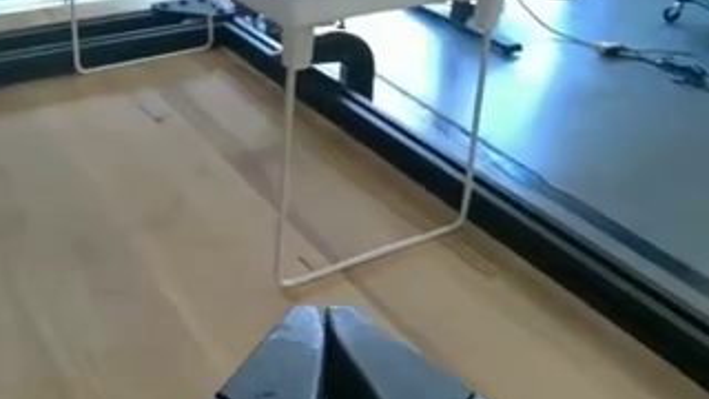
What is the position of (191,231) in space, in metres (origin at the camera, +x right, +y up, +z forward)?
(-0.094, -0.018, 0.402)

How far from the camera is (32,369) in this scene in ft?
0.989

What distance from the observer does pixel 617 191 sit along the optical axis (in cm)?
223.0

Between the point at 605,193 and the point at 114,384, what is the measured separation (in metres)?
2.086

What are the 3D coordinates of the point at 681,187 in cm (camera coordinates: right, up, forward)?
(96.9, 3.6, 228.9)

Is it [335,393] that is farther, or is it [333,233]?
[333,233]

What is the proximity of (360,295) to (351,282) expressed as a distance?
0.43 inches

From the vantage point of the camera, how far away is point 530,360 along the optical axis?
1.120 ft

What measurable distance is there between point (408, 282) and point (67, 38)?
391 millimetres

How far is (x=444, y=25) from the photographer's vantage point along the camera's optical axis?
3.431 metres

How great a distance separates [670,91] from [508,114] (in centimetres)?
71.7

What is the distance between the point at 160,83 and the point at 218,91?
0.164 ft

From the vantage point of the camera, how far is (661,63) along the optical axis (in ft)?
10.280

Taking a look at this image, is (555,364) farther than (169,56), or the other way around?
(169,56)

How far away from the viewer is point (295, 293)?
0.365 meters

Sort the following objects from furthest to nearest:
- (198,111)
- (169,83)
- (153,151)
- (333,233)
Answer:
(169,83), (198,111), (153,151), (333,233)

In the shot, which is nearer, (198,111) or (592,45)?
(198,111)

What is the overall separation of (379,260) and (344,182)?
82 millimetres

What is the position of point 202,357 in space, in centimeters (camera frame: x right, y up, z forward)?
(-7.0, -7.2, 32.0)

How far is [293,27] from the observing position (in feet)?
0.935

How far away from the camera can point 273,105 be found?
21.92 inches

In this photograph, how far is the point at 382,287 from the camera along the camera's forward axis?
377 millimetres

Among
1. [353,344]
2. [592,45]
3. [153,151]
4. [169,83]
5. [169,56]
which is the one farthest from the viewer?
[592,45]
